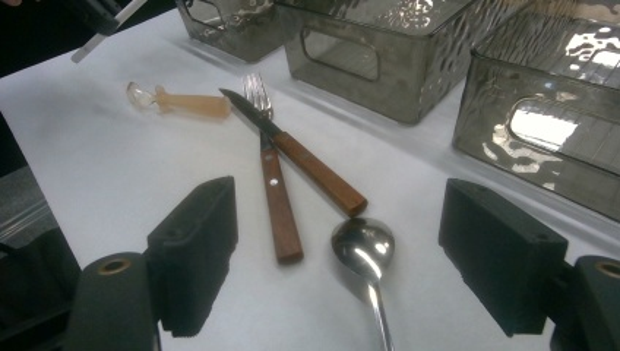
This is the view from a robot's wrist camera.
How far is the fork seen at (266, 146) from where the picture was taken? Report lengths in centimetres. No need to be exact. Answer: 26 cm
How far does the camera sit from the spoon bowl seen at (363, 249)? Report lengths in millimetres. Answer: 183 mm
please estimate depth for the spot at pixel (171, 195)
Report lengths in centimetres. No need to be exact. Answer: 25 cm
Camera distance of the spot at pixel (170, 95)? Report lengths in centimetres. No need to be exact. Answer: 32 cm
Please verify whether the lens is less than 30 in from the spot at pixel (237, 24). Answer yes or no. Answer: yes
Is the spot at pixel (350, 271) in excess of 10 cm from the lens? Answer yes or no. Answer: yes
